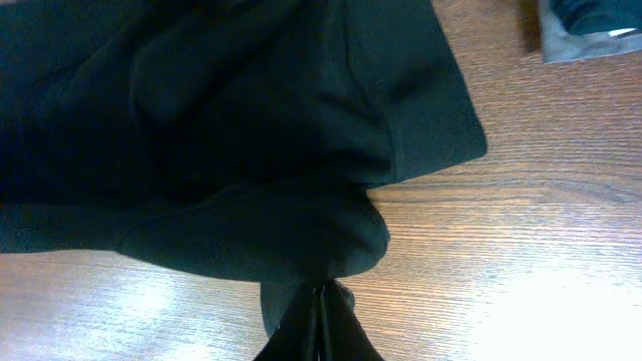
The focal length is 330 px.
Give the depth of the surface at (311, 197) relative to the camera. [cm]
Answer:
25.5cm, roughly.
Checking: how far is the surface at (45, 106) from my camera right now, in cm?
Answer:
The surface at (45, 106) sits about 32.6cm away.
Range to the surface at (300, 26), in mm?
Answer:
Somewhere near 248mm.
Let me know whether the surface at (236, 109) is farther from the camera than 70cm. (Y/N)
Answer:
N
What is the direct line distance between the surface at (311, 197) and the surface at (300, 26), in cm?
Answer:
13.1cm
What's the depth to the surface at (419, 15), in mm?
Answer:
231mm from the camera.
